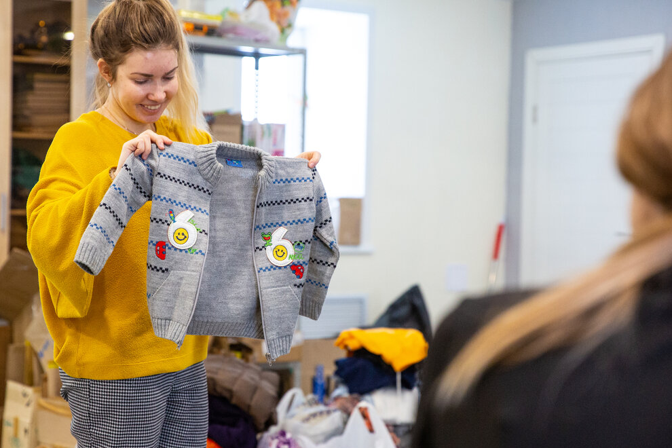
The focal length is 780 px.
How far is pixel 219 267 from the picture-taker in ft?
5.09

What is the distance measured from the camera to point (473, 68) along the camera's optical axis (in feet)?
17.1

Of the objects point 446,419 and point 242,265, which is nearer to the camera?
point 446,419

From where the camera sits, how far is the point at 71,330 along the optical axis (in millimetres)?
1438

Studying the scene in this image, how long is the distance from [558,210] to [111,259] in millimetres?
4106

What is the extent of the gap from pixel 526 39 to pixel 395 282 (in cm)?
186

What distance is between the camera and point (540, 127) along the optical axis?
17.1 feet

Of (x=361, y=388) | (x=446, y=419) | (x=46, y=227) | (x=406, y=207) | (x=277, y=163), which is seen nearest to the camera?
(x=446, y=419)

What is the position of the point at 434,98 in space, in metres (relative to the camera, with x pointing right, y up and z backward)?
(0.63, 0.81, -5.06)

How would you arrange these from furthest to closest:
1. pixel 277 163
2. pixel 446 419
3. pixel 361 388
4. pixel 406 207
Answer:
pixel 406 207 > pixel 361 388 > pixel 277 163 > pixel 446 419

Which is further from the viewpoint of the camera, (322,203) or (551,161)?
(551,161)

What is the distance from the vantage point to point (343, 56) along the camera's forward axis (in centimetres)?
480

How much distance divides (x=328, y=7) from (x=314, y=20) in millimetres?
144

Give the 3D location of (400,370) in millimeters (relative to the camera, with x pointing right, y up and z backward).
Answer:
(250, -568, -3019)

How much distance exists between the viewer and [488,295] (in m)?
0.70

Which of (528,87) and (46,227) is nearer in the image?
(46,227)

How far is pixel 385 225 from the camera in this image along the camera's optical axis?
4908 mm

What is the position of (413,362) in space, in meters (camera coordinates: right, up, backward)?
(0.30, -0.54, -3.04)

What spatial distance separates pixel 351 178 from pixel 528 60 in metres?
1.48

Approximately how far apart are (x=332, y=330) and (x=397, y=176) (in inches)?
41.8

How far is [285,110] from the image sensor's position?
133 inches

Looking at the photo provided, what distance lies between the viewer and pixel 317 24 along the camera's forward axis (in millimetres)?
4779

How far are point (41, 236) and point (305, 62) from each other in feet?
7.41
